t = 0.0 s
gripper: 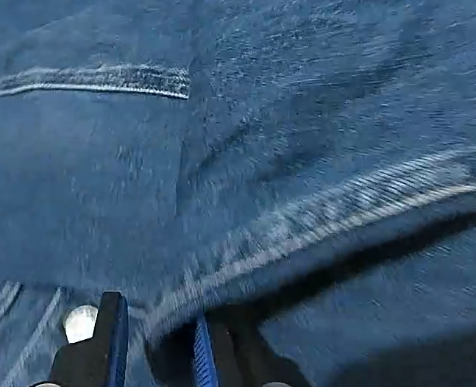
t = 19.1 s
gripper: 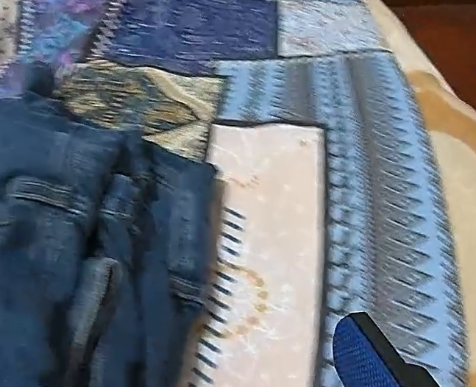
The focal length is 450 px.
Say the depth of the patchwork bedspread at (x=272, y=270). about 26.6cm
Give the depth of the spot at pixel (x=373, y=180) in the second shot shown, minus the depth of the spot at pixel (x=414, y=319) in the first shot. 17.0cm
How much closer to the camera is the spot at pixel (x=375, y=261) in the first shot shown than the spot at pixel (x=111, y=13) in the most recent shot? 34.2cm
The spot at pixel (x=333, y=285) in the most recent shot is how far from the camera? about 24.7cm
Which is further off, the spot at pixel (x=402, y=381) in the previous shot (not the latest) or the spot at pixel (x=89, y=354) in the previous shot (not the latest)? the spot at pixel (x=402, y=381) in the previous shot (not the latest)
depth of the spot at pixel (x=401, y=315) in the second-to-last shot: about 12.2cm
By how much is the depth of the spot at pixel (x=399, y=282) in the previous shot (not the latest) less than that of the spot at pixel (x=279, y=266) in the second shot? 13.9cm
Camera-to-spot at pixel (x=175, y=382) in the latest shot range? about 22.1cm
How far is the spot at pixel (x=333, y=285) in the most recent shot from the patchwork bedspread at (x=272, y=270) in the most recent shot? about 3.9cm
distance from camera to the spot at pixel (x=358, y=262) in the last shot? about 25.3cm
